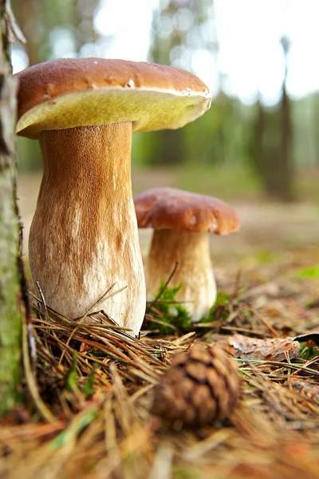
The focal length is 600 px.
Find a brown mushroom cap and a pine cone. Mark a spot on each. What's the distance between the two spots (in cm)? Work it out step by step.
Brown mushroom cap: at (108, 96), depth ≈ 29.2 cm
Pine cone: at (197, 387), depth ≈ 25.1 cm
Offset across the image ≈ 13.9 cm
Depth offset = 29.2 − 25.1 = 4.1 cm
Total distance = √(offset across the image² + depth offset²) = √(13.9² + 4.1²) = 14.5 cm
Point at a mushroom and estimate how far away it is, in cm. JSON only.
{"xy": [96, 175], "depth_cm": 33.5}
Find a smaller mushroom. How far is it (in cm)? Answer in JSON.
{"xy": [183, 243], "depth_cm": 44.0}
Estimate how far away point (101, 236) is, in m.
0.333
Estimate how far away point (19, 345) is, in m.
0.263
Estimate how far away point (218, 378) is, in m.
0.256
